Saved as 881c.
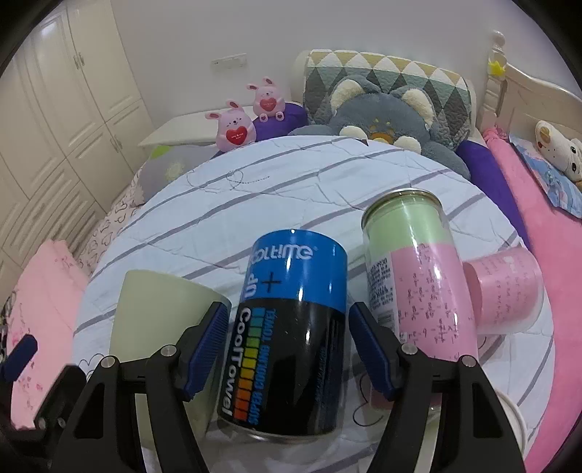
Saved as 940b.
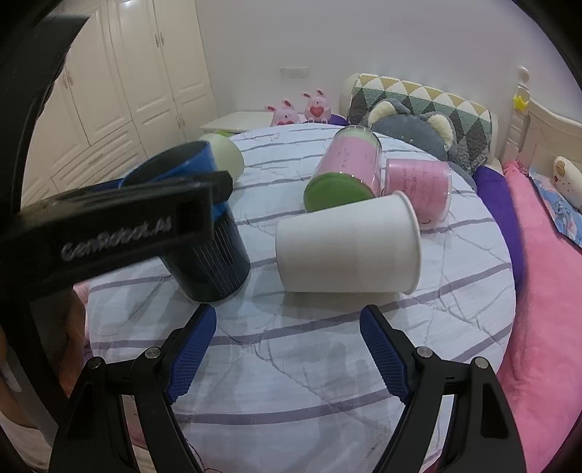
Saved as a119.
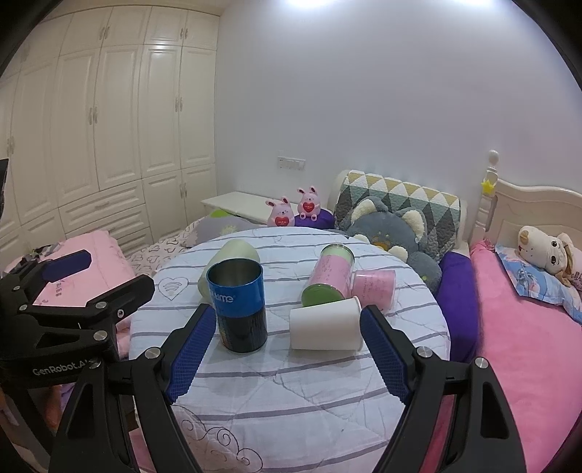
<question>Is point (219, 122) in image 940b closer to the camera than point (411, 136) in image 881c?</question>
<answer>no</answer>
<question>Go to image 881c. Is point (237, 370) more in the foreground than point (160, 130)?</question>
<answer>yes</answer>
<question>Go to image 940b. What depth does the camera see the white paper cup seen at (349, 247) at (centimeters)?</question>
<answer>12.4 cm</answer>
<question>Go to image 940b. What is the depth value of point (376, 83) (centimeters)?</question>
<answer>75.6 cm</answer>
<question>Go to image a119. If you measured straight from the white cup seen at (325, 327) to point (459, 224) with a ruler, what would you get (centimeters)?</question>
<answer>98.6 cm</answer>
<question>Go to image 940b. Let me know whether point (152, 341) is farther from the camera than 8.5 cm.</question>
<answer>yes</answer>
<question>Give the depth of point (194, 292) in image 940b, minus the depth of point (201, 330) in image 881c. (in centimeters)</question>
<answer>7.4 cm</answer>
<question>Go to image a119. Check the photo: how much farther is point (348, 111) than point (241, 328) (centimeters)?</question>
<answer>88.1 cm</answer>
